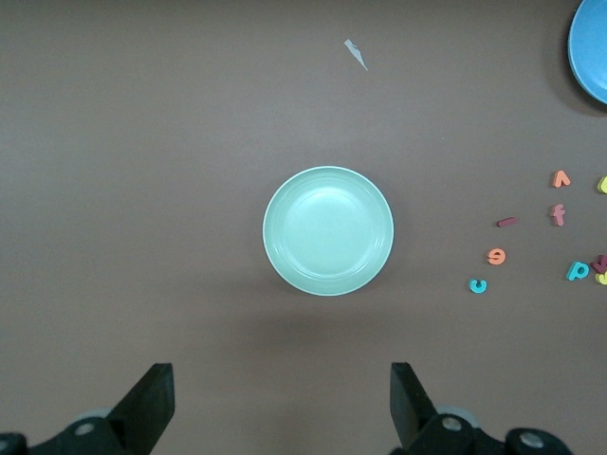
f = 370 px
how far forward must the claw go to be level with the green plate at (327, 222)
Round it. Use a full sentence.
Ignoring sideways offset, the green plate at (327, 222) is ahead of the fingertips along the approach axis by 41 centimeters.
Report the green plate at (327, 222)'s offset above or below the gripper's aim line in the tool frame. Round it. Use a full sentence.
For the arm to point straight at the green plate at (327, 222), its up/down shift in the end effector's frame is 4 centimeters up.
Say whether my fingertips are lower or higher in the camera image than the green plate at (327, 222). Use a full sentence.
The fingertips are lower in the camera image.
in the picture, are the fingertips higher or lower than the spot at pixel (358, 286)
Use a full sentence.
In the picture, the fingertips appear lower than the spot at pixel (358, 286).
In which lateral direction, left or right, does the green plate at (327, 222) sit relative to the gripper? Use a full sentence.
The side of the gripper that the green plate at (327, 222) is on is the right.
